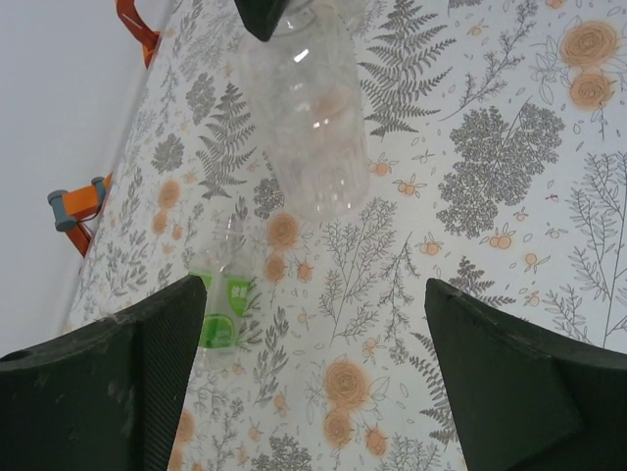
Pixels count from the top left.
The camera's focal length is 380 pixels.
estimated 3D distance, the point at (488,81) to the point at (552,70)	5.0 centimeters.
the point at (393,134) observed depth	38.7 centimeters.
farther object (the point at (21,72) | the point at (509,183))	The point at (21,72).
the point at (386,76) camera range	40.0 centimeters.
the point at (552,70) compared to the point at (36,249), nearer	The point at (552,70).
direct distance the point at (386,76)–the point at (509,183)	16.8 centimeters.
